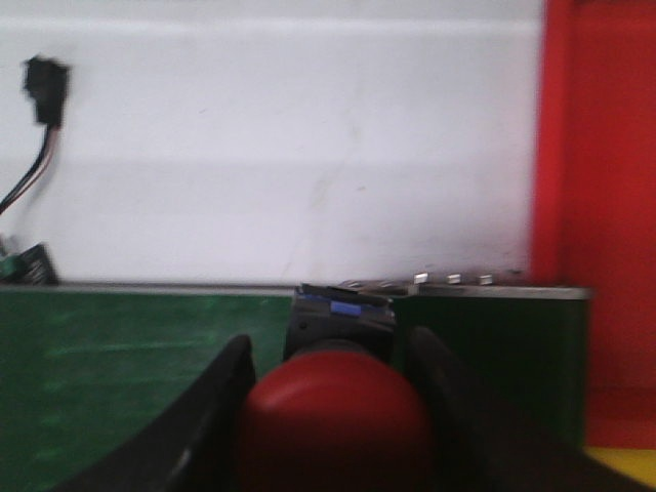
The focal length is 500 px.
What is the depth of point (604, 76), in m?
0.29
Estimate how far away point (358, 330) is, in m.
0.11
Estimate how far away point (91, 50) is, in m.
0.32
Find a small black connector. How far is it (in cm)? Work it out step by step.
Position in the image: (46, 76)
Endpoints: (43, 123), (47, 59)
Size in the image = √((47 − 43)² + (123 − 59)²) = 64 px
Actual size ≈ 3.8 cm
Distance = focal length × actual size ÷ size in the image = 500 × 3.8 ÷ 64 = 29.7 cm
